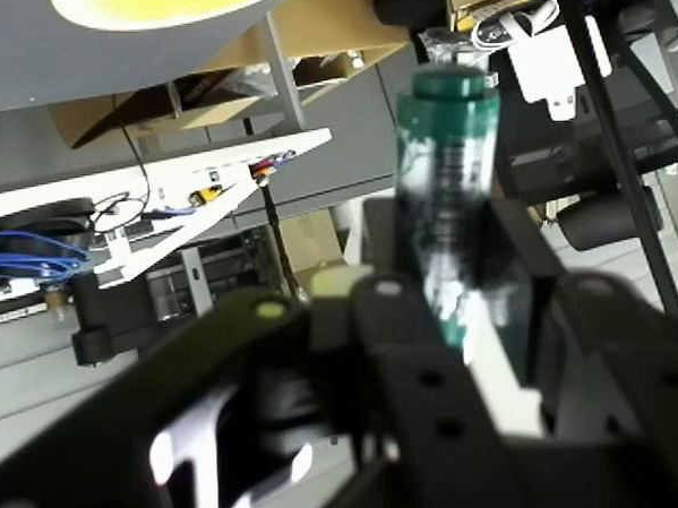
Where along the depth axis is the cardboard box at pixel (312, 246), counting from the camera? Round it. 128in
